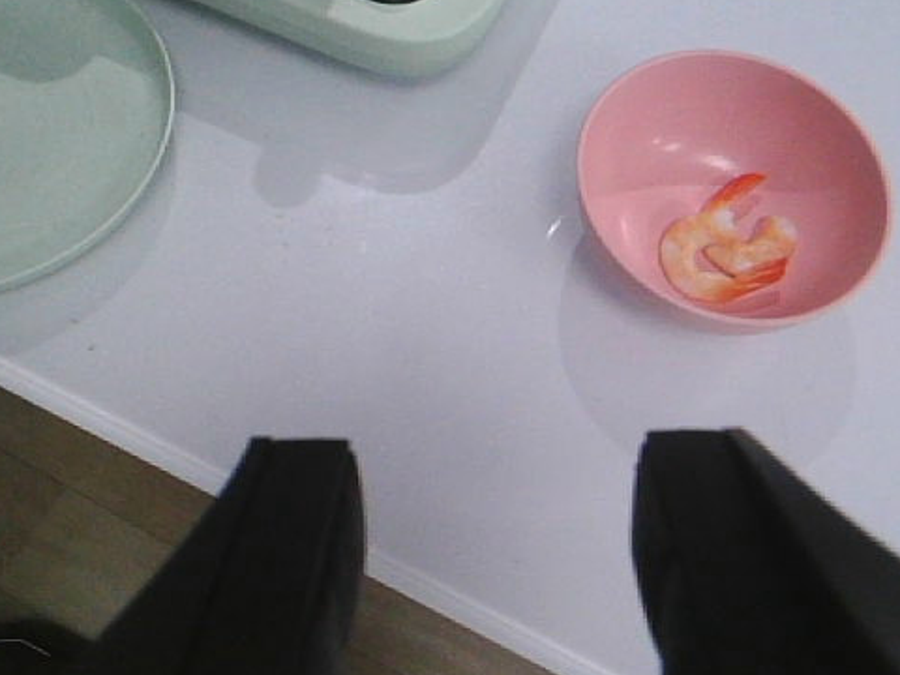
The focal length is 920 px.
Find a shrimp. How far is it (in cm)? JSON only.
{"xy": [750, 265], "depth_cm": 41.5}
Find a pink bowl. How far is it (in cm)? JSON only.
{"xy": [692, 120], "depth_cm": 43.4}
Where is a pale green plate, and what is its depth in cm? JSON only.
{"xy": [29, 77], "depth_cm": 43.8}
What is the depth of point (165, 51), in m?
0.428
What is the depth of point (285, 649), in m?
0.081
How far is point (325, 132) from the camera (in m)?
0.448
